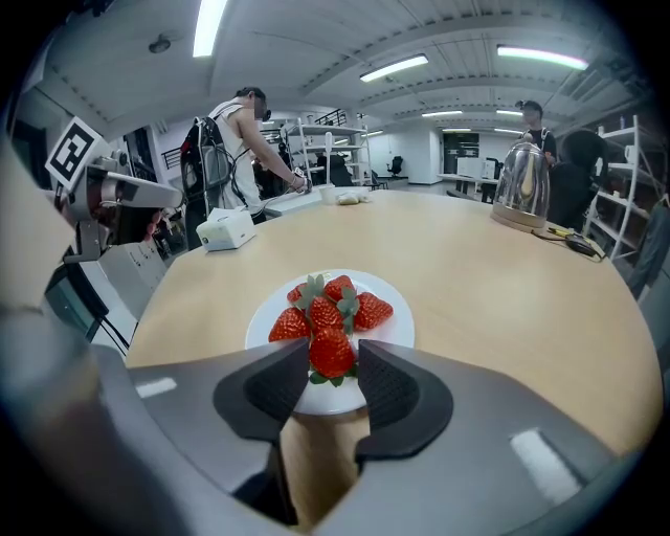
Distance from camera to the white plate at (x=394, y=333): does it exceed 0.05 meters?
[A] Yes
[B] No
[A] Yes
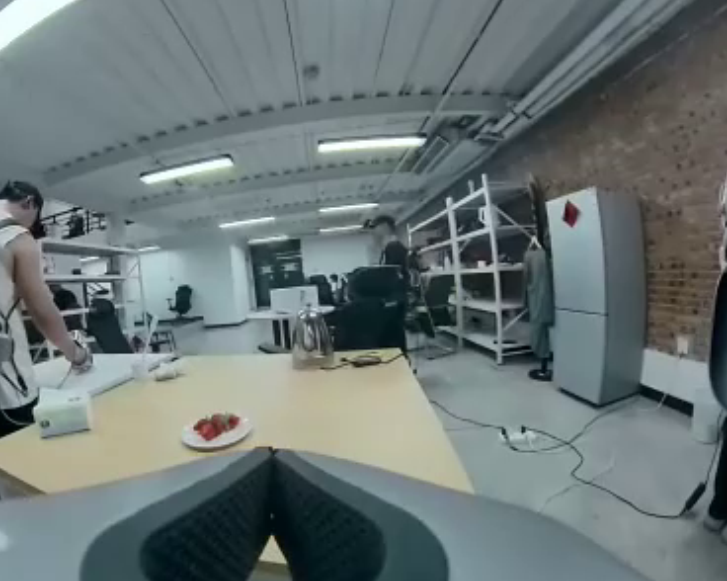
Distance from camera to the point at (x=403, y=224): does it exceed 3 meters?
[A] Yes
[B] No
[A] Yes
